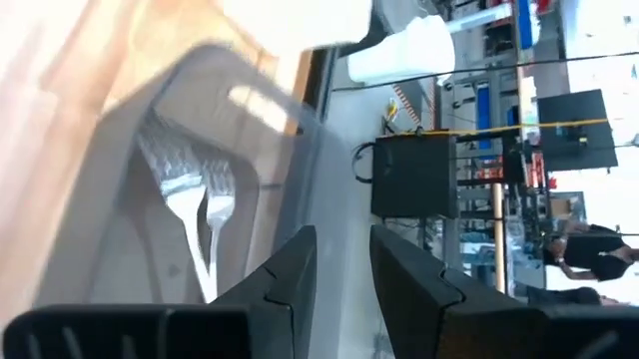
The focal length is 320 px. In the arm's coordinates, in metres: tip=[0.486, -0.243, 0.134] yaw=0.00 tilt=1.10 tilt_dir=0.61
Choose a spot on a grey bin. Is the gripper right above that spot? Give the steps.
Grey bin: at (110, 189)
Spot straight below the gripper: (135, 235)
Offset right in the image ≈ -0.016 m
Offset up in the image ≈ 0.024 m
Image right, in the arm's axes = (cos(yaw), sin(yaw)) = (cos(0.00), sin(0.00)) = (1.000, 0.000)
Image up, in the arm's axes = (-sin(yaw), cos(yaw)) = (0.000, 1.000)
Move = offset right × image right + offset up × image up = -0.016 × (1.000, 0.000) + 0.024 × (0.000, 1.000) = (-0.016, 0.024) m
New position = tip + move = (0.486, -0.243) + (-0.016, 0.024) = (0.470, -0.219) m
Distance to move = √((-0.016)² + 0.024²) = 0.029 m
Lined up (within 0.02 m)? 0.029 ≥ 0.02, so no
